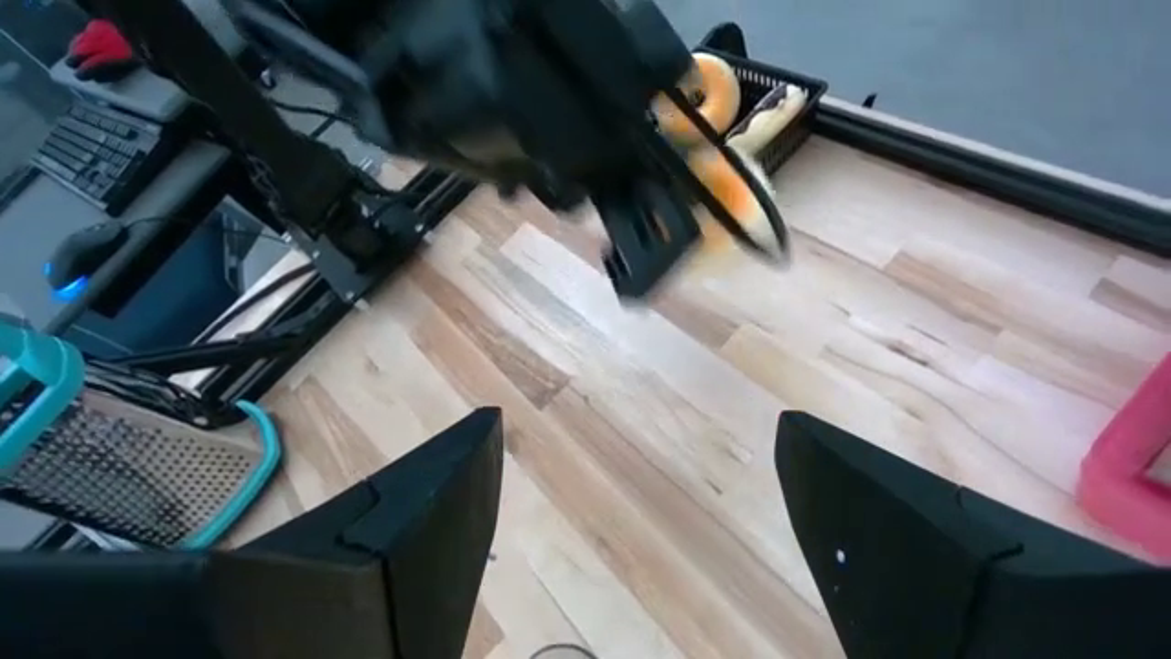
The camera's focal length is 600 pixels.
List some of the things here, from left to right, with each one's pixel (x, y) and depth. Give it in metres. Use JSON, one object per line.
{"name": "black computer mouse", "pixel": [79, 255], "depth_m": 0.814}
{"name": "teal mesh basket", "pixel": [81, 454], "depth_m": 0.479}
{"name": "black keyboard", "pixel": [107, 154], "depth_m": 0.939}
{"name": "black plastic basket", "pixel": [756, 79], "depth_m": 0.556}
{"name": "pink plastic container", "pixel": [1124, 484], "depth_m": 0.315}

